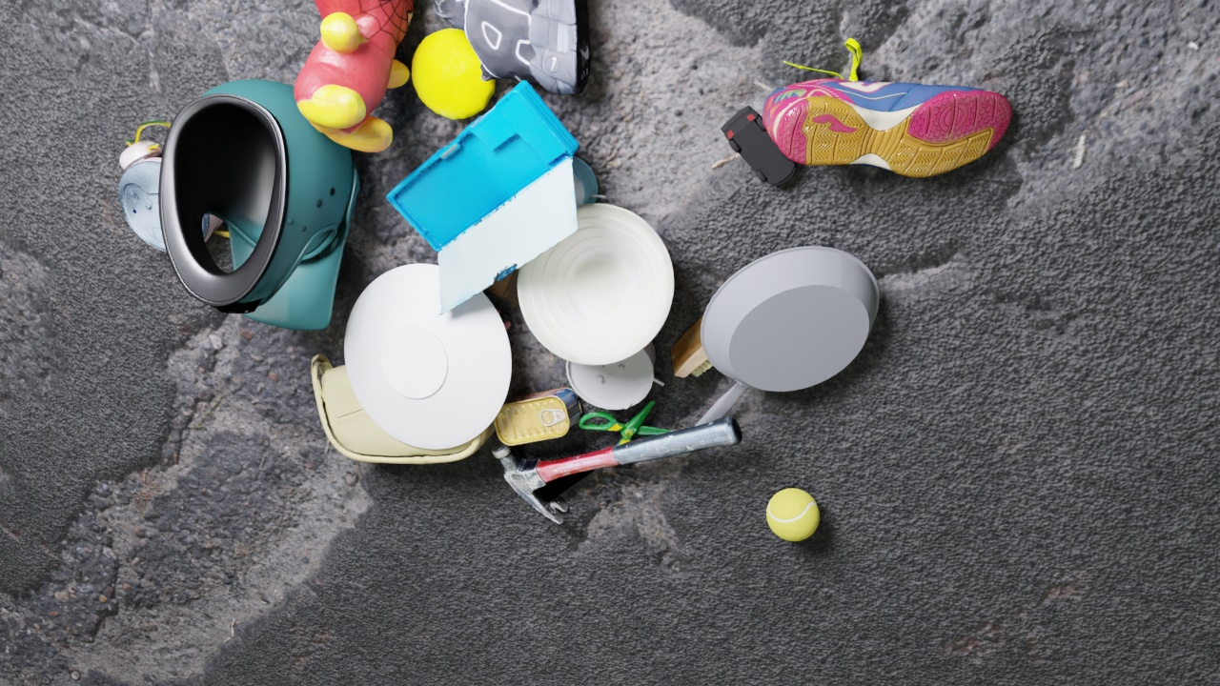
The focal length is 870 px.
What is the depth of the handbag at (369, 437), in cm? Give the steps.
Endpoints: (310, 360), (489, 437)
Actual span ≈ 25.4 cm
Span in pixels = sqrt((489 - 310)^2 + (437 - 360)^2) = 195 px
Distance from the camera = focal length * actual span / span in pixels = 870 * 25.4 / 195 = 113.3 cm
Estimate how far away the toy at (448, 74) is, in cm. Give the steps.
Endpoints: (425, 37), (474, 116)
Actual span ≈ 10.0 cm
Span in pixels = sqrt((474 - 425)^2 + (116 - 37)^2) = 93 px
Distance from the camera = focal length * actual span / span in pixels = 870 * 10.0 / 93 = 93.5 cm
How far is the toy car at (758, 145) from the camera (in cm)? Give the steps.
Endpoints: (733, 115), (785, 183)
Actual span ≈ 8.9 cm
Span in pixels = sqrt((785 - 733)^2 + (183 - 115)^2) = 86 px
Distance from the camera = focal length * actual span / span in pixels = 870 * 8.9 / 86 = 90.0 cm
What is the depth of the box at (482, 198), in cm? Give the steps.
Endpoints: (526, 81), (440, 312)
Actual span ≈ 27.0 cm
Span in pixels = sqrt((526 - 440)^2 + (312 - 81)^2) = 246 px
Distance from the camera = focal length * actual span / span in pixels = 870 * 27.0 / 246 = 95.5 cm
